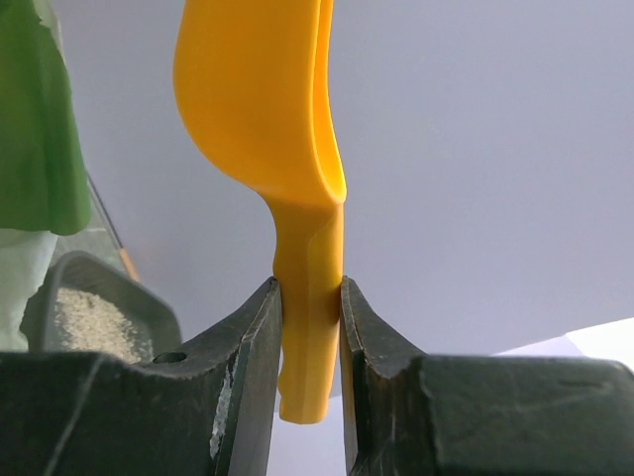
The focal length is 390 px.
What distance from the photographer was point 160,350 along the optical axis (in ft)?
2.403

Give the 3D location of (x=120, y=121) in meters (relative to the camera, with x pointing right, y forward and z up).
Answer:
(-0.360, 0.681, 0.202)

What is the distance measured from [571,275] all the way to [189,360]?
0.954 m

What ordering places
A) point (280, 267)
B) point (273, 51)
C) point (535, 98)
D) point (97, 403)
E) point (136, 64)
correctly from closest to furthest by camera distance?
point (97, 403) < point (273, 51) < point (280, 267) < point (136, 64) < point (535, 98)

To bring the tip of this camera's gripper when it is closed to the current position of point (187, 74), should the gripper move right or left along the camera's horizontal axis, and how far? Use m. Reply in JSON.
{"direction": "left", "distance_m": 0.026}

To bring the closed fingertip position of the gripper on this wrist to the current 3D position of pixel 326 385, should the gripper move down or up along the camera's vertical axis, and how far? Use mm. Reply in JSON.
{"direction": "down", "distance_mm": 40}

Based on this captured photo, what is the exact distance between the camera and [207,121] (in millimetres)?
91

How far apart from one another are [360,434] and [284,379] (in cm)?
9.6

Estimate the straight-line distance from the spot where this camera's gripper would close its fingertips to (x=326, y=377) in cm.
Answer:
3.6

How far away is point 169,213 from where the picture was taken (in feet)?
2.467

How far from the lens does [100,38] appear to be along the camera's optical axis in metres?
0.630

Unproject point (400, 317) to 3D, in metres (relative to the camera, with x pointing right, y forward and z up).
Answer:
(0.166, 0.850, -0.178)

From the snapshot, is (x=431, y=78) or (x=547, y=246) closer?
(x=431, y=78)

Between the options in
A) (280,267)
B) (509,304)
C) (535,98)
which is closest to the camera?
(280,267)

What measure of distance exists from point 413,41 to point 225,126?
0.653 meters

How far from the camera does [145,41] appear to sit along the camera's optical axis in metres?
0.638

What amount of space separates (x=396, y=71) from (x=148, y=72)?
1.388 feet

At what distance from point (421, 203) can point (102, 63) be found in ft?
2.013

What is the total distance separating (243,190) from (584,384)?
74.3cm

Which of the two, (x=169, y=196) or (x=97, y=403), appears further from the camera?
(x=169, y=196)

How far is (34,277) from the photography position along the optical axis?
0.199 m

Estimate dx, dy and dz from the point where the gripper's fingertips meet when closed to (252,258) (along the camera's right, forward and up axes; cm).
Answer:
(-14.3, 65.1, -2.7)

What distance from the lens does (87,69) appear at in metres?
0.645

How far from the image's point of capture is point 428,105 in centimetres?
68.8

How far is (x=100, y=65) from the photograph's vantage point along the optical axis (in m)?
0.645

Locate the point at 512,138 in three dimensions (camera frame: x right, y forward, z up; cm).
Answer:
(35.0, 72.0, 18.2)
